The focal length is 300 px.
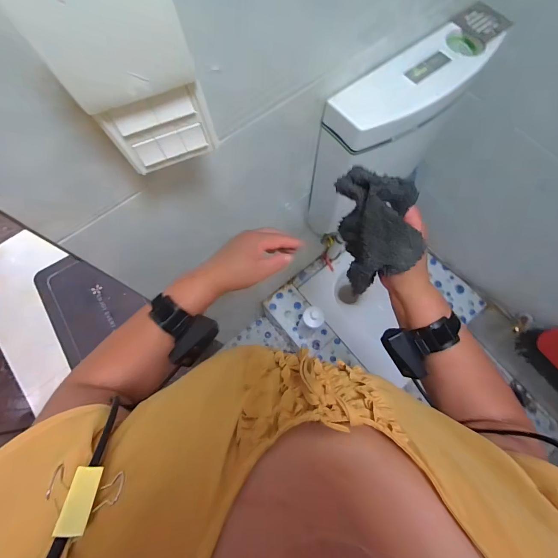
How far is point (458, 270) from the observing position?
1412 mm

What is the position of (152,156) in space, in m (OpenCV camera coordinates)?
(-0.121, -0.117, 0.289)

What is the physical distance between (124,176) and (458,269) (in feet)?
4.824

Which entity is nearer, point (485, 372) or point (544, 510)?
point (544, 510)

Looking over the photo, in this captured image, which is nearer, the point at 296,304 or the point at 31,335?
the point at 296,304

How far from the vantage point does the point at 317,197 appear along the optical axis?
49.50 inches

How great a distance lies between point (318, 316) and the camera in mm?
1055

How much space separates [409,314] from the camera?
410 millimetres

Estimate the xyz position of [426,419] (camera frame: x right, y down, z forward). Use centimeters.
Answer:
(15.4, 14.6, 31.3)

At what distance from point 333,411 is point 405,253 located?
221mm

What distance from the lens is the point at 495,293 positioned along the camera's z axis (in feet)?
4.208

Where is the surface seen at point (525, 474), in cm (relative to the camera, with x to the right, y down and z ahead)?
(20.5, 16.3, 25.1)

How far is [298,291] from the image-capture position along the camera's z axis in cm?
134.5

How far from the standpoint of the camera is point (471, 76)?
50.6 cm

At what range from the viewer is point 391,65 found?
0.521m

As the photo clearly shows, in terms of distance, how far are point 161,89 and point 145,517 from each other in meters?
0.280

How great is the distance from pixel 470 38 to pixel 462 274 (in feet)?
3.482

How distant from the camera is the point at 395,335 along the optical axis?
0.397 meters

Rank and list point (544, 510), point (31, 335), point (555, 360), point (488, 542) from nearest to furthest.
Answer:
point (488, 542) < point (544, 510) < point (555, 360) < point (31, 335)

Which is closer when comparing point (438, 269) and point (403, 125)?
point (403, 125)

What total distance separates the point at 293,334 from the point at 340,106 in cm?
94.7

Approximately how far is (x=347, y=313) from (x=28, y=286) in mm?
1668

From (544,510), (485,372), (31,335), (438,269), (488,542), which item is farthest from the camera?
(31,335)
